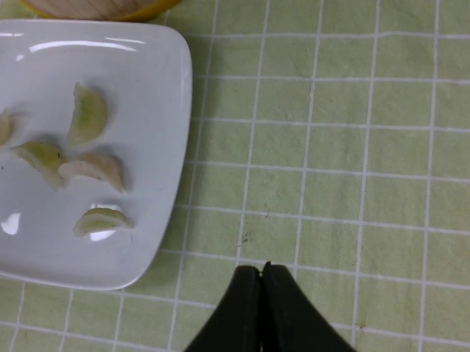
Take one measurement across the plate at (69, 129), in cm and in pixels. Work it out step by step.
Real size ≈ 23.8 cm
Opposite edges: (31, 281), (97, 22)
Apparent size = √((97 − 31)² + (281 − 22)²) = 267 px
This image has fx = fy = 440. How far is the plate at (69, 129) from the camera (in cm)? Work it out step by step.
Distance from the camera = focal length × real size ÷ apparent size = 440 × 23.8 ÷ 267 = 39.2 cm
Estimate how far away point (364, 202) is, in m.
0.35
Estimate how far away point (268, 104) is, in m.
0.38
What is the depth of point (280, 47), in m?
0.39
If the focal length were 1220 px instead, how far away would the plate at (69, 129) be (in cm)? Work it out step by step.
Distance from the camera = focal length × real size ÷ apparent size = 1220 × 23.8 ÷ 267 = 108.7 cm
